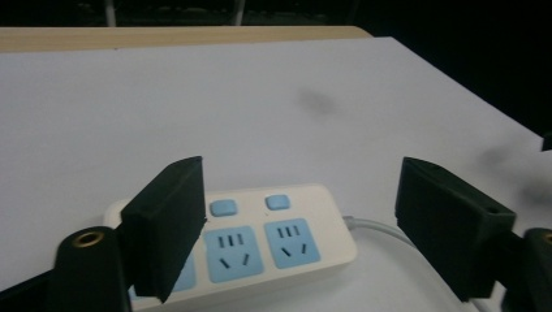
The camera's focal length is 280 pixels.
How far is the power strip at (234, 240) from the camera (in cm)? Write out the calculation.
True span ≈ 7.1 cm
Endpoints: (223, 193), (248, 295)
Span in pixels = √((248 − 223)² + (295 − 193)²) = 105 px
Distance = focal length × true span / span in pixels = 280 × 7.1 / 105 = 18.9 cm
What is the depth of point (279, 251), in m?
0.191
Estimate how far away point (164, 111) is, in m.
0.292
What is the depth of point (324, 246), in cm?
20.5
